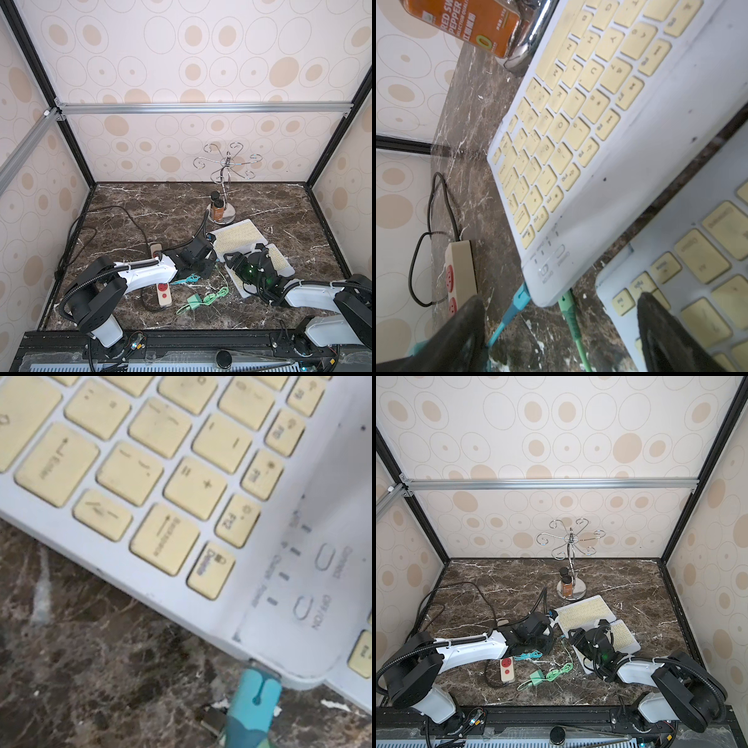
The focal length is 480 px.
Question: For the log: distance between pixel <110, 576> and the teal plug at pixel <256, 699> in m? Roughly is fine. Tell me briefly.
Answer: Straight line: 0.05 meters.

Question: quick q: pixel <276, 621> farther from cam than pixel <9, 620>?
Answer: No

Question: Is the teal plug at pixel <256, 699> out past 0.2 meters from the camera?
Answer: No

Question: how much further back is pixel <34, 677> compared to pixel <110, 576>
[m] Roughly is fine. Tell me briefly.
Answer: 0.02 meters farther.

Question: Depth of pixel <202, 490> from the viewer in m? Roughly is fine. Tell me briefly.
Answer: Depth: 0.14 meters.

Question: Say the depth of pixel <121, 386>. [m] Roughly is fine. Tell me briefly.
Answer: About 0.15 meters from the camera.

